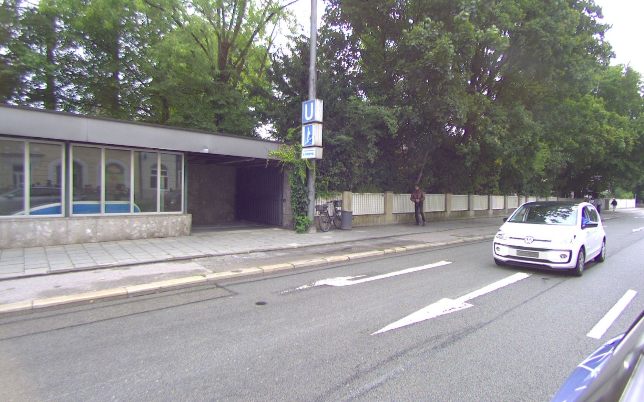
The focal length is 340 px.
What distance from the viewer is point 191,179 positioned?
1409 cm

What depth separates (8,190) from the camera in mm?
10319

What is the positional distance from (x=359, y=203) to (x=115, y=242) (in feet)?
30.4

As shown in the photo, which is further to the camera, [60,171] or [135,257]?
[60,171]

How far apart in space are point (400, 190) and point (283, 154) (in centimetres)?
709

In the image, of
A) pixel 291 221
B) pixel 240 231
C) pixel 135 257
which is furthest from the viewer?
pixel 291 221

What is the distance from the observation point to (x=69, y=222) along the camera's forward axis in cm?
820

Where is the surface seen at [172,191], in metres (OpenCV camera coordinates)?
(-5.99, -0.36, 13.61)

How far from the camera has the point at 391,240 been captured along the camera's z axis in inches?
447

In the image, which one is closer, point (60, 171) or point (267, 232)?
point (60, 171)

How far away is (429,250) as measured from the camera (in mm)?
10007

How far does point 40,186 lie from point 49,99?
268 cm

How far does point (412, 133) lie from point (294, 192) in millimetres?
6187

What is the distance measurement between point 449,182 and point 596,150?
17.4m

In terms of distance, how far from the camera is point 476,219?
20.0m

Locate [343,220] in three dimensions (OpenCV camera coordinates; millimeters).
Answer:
(807, 721, 13192)

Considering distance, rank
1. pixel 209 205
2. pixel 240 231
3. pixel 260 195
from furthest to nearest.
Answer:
1. pixel 209 205
2. pixel 260 195
3. pixel 240 231

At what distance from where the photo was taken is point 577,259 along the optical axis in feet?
22.1

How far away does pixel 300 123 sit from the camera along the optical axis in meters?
12.7

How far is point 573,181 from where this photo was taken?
41.1 m

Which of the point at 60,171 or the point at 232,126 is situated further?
the point at 232,126

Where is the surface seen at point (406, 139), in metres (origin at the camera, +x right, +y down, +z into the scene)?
(4.33, -3.05, 17.65)

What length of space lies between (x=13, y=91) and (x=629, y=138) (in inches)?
1813
